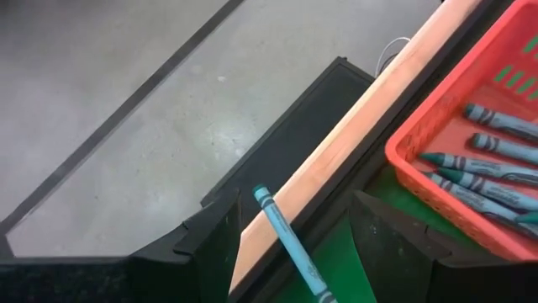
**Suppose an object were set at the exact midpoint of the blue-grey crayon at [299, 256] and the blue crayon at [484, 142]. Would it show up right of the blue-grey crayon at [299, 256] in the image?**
yes

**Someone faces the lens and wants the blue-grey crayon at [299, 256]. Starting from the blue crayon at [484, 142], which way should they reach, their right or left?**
right

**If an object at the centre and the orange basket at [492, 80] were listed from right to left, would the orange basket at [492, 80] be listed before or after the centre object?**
before

